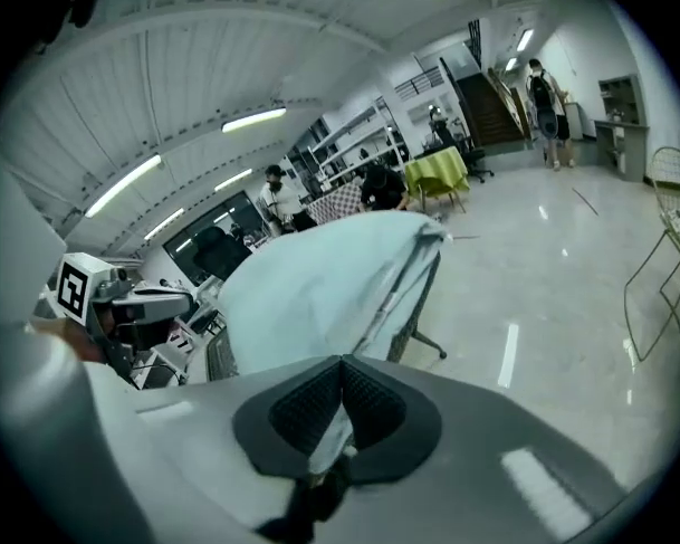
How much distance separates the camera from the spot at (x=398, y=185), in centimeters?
169.7 centimeters
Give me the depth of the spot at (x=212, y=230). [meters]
1.327 meters
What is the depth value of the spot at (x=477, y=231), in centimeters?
124.8 centimeters
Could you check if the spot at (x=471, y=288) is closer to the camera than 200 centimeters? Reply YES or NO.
YES
